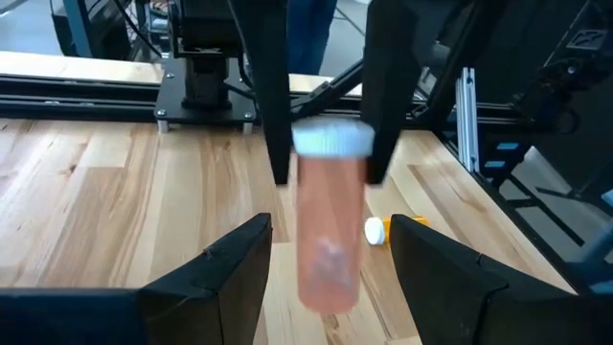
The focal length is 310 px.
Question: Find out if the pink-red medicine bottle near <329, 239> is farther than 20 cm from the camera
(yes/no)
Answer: no

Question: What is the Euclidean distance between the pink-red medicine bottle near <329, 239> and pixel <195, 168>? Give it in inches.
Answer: ~11.1 in

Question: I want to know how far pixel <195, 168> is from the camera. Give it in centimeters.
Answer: Approximately 35.0 cm.

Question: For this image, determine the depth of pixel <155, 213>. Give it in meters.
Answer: Close to 0.293 m.

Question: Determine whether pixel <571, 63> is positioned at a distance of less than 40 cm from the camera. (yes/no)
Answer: no

